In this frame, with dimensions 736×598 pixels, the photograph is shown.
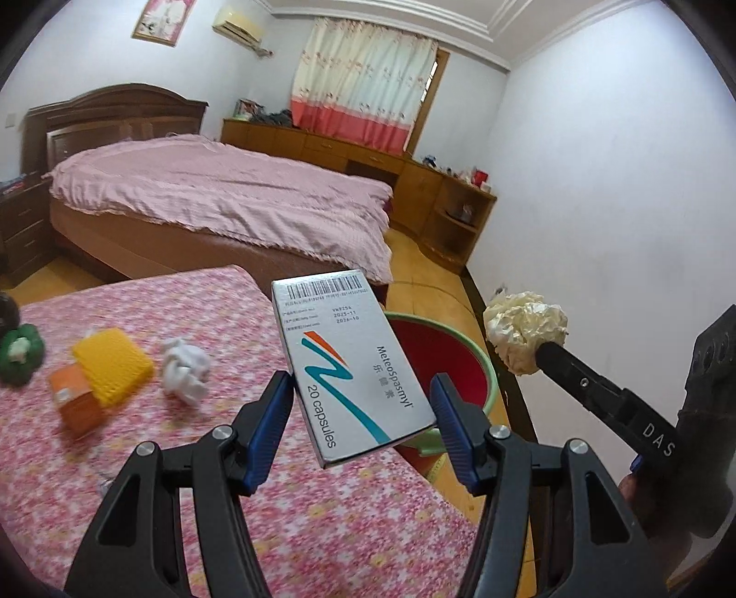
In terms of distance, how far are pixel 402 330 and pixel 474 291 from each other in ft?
5.954

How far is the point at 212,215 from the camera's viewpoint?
2.742 ft

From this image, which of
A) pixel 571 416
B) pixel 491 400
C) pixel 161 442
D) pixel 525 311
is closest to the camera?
pixel 525 311

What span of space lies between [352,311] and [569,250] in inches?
54.59

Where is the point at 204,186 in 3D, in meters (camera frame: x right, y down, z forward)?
(-0.716, -0.527, 1.035)

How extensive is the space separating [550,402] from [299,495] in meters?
1.136

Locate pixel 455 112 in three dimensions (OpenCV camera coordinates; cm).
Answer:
(107.1, -225.4, 265.4)

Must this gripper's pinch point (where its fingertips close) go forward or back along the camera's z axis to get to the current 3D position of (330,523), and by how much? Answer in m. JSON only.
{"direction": "forward", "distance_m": 0.051}

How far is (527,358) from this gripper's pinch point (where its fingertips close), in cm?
10.2

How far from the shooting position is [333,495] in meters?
0.206

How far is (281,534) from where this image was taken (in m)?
0.161

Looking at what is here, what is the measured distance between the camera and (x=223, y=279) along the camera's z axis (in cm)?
42.1

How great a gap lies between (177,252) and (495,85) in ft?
11.883

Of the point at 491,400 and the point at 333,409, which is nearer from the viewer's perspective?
the point at 333,409

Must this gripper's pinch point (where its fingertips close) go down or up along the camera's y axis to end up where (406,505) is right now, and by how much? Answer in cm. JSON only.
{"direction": "down", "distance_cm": 15.1}

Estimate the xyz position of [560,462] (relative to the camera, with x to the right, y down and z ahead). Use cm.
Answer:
(5.9, 4.8, 6.0)

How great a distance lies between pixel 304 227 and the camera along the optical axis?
2.825 feet

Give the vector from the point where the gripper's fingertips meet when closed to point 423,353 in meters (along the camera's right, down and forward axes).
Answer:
(0.103, 0.052, 0.355)

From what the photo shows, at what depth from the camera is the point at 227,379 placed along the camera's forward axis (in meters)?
0.273

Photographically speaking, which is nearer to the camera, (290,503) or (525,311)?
(525,311)

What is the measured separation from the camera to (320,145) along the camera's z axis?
9.079ft

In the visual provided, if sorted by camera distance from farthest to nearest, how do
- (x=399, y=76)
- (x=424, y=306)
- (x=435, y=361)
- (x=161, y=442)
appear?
(x=399, y=76) → (x=424, y=306) → (x=435, y=361) → (x=161, y=442)

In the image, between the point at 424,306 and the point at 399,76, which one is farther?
the point at 399,76

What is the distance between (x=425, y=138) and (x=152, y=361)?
3.472 m

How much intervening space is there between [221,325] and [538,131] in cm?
229.8

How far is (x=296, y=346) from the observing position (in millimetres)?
114

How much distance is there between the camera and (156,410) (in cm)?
20.8
